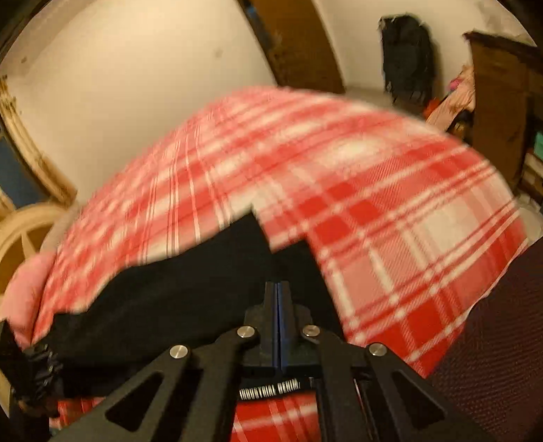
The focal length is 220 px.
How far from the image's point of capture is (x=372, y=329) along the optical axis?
144mm

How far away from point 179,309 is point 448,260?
11.02 inches

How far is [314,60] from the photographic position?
6.045 ft

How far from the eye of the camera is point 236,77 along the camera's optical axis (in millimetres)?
1935

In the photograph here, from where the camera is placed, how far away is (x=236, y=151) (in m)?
0.457

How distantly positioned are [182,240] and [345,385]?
11.79 inches

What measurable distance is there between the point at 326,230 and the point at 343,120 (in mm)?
276

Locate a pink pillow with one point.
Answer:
[26,289]

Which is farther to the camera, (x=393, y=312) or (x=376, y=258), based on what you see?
(x=376, y=258)

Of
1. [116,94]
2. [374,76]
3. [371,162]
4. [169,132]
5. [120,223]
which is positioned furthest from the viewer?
[374,76]

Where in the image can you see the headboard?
(15,243)

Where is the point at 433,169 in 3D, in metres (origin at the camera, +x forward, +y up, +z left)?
(0.205, 0.067, -0.199)

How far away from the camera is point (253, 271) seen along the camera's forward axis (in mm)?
211

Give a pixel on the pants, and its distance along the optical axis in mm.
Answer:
(187, 299), 213 mm

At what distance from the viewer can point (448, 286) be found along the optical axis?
0.136 metres

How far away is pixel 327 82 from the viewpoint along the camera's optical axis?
81.64 inches

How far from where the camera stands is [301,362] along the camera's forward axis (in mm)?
62

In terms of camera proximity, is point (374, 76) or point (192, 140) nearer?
point (192, 140)

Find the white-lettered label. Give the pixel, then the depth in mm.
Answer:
[269, 389], 137 mm

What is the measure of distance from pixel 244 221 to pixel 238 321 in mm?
129

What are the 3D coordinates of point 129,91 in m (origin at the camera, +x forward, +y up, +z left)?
(1.570, 1.364, 1.473)
